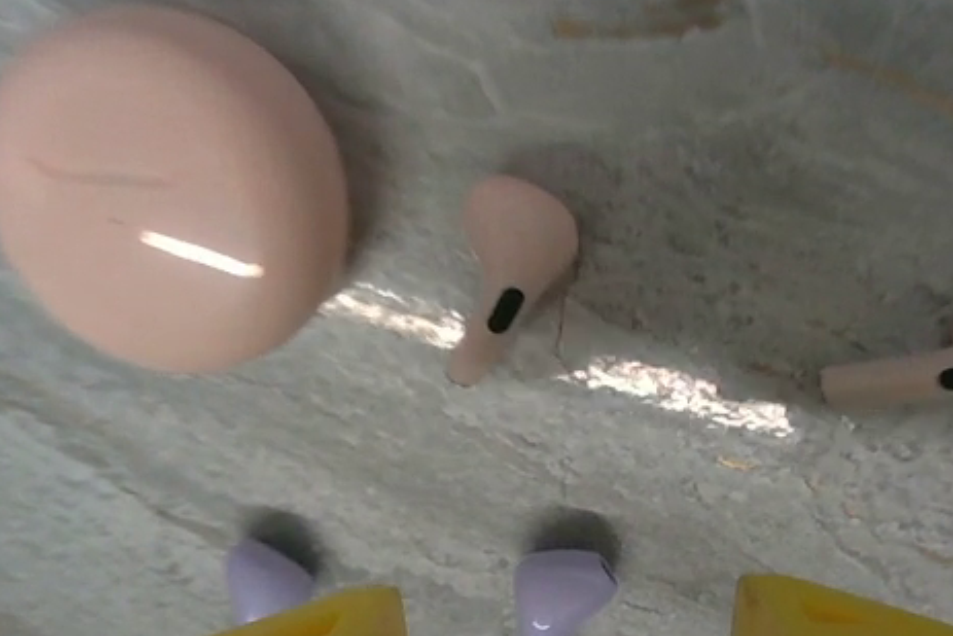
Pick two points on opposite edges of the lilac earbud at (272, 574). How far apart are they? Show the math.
True size ≈ 1.2 cm
Edge pixels: (229, 585), (301, 567)
Apparent size = √((301 - 229)² + (585 - 567)²) = 74 px
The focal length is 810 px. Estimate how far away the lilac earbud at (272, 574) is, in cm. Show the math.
Depth = focal length × true size / apparent size = 810 × 1.2 / 74 = 13.1 cm
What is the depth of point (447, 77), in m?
0.108
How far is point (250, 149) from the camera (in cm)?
9.9
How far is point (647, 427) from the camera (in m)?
0.123
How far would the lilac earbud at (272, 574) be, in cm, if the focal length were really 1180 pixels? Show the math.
Depth = focal length × true size / apparent size = 1180 × 1.2 / 74 = 19.1 cm
